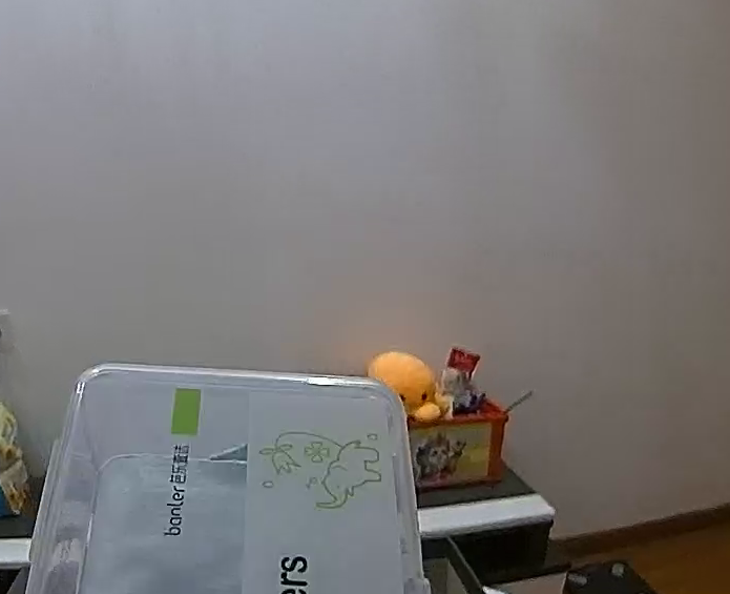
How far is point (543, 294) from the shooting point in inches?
63.31

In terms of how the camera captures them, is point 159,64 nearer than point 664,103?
Yes

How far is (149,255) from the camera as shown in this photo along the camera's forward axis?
130.8 centimetres

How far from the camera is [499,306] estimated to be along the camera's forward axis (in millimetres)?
1575

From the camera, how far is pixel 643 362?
174.8 centimetres

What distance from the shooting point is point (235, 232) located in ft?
4.456

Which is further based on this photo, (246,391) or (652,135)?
(652,135)

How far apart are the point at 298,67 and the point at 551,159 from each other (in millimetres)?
653

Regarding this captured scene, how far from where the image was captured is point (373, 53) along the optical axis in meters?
1.390

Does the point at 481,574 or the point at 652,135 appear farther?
the point at 652,135

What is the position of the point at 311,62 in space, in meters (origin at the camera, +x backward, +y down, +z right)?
(-1.354, -0.514, -0.095)

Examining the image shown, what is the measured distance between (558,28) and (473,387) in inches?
36.85

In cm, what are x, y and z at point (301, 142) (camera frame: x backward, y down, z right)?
(-137.3, -33.5, -12.5)

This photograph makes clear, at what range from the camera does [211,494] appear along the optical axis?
92 mm

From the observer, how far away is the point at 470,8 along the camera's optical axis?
144.5 cm

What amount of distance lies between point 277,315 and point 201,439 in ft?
4.344

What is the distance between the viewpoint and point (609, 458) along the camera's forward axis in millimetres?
1770

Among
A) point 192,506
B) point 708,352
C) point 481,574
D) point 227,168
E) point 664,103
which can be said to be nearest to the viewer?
point 192,506

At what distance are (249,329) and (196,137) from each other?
1.418ft

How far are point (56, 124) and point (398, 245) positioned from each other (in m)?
0.789

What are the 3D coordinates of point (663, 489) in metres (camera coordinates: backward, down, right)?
(-1.869, 0.556, 0.990)

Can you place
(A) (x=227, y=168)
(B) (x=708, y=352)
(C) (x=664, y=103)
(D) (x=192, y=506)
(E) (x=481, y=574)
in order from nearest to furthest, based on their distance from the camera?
(D) (x=192, y=506), (E) (x=481, y=574), (A) (x=227, y=168), (C) (x=664, y=103), (B) (x=708, y=352)

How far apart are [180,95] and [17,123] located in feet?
1.140
